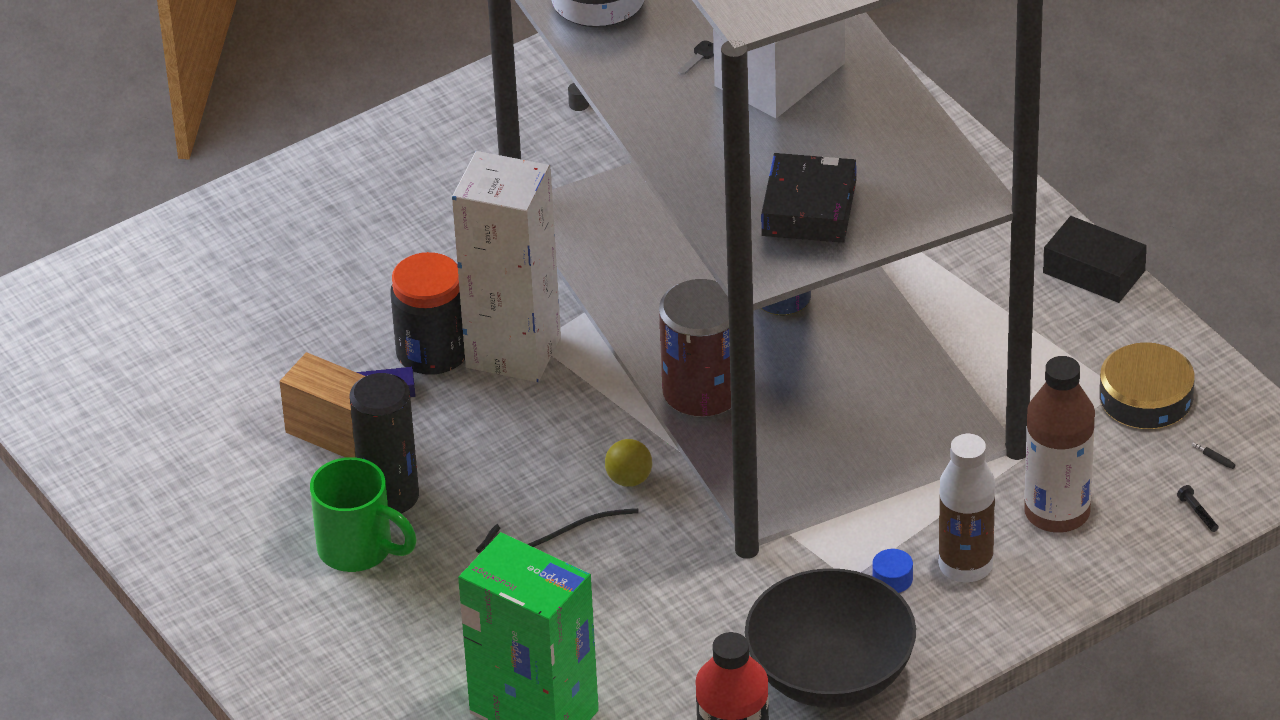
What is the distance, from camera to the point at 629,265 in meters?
4.524

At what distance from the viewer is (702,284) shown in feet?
14.240

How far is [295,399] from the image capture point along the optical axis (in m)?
4.349

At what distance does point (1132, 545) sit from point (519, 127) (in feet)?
2.629

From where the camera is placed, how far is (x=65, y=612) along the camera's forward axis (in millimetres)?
5282

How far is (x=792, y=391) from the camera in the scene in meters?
4.395

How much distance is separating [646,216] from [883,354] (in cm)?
29.3

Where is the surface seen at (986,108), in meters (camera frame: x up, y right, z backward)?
(0.304, 0.419, -5.836)

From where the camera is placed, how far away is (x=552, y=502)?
4314 mm

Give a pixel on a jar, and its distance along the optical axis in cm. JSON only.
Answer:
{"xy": [427, 313], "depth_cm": 437.8}

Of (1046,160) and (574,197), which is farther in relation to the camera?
(1046,160)

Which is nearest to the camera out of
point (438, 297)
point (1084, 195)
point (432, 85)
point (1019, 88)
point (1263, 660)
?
point (1019, 88)

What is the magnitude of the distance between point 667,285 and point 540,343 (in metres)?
0.161

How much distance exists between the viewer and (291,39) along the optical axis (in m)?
5.973

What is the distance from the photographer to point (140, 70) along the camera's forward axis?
19.487 ft

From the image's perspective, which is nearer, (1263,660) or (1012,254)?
(1012,254)

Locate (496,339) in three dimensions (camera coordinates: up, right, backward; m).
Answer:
(0.019, -0.131, -4.403)

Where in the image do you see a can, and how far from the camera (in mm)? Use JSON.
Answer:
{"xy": [386, 434], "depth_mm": 4233}

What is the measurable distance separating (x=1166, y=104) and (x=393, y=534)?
1.821m
